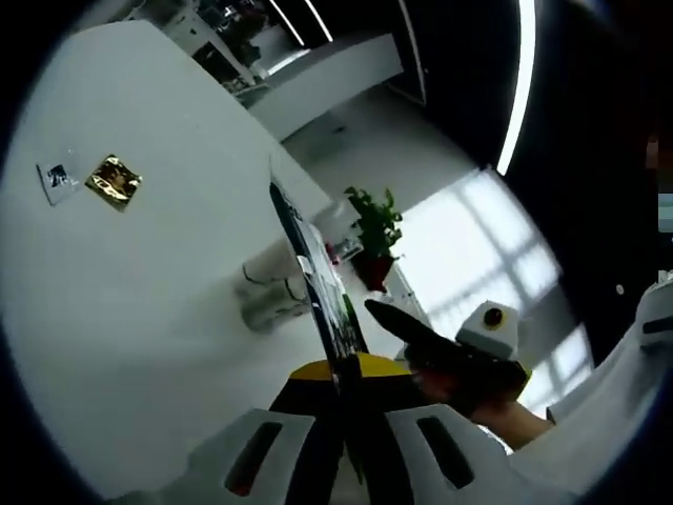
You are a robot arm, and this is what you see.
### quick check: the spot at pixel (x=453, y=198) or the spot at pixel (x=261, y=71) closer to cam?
spot at pixel (x=453, y=198)

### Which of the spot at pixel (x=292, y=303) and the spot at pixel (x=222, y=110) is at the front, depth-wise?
spot at pixel (x=292, y=303)

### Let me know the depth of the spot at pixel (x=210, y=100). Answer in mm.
493

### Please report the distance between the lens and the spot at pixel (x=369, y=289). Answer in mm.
1126

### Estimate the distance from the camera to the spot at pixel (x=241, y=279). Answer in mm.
264

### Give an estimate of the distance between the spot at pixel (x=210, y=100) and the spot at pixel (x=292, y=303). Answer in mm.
692

